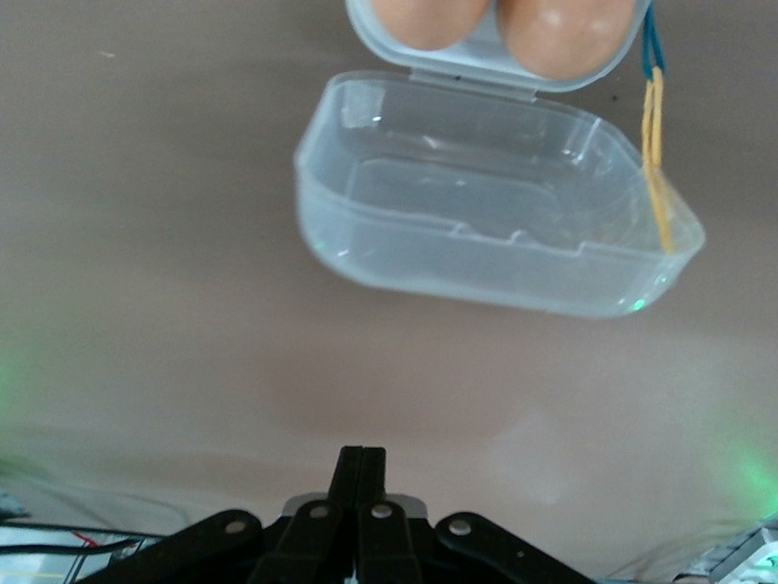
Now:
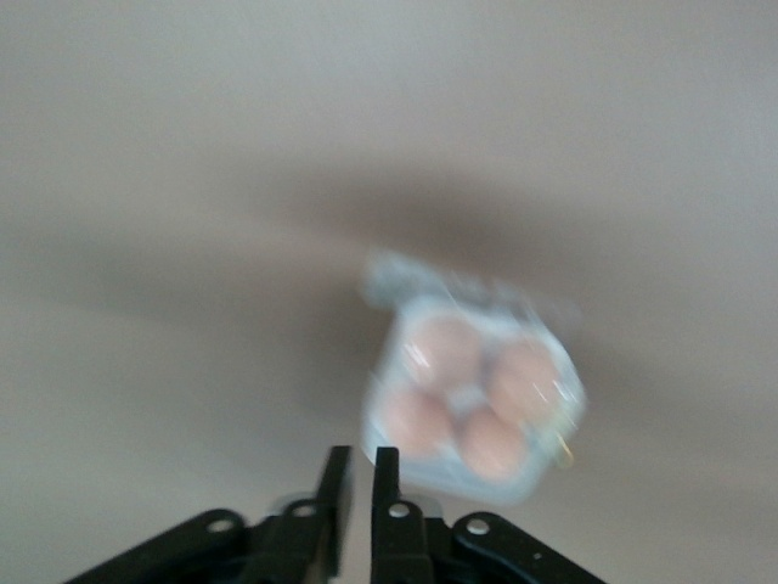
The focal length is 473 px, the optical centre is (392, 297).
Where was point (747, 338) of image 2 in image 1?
out of view
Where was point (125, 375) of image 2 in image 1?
out of view
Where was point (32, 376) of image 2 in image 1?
out of view
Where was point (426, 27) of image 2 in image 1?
out of view
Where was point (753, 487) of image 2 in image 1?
out of view
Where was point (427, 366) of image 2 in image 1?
out of view
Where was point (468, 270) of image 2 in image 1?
out of view
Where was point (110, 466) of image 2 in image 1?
[39, 192]
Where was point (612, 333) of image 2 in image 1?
out of view
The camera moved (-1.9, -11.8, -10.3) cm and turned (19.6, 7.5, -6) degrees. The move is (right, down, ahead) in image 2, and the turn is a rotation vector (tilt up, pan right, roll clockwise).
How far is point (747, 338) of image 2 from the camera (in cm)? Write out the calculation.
In image 1: out of view, so can't triangulate
Estimated depth ≈ 31.0 cm
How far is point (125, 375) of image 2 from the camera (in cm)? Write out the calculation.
In image 1: out of view, so can't triangulate
Estimated depth ≈ 31.1 cm
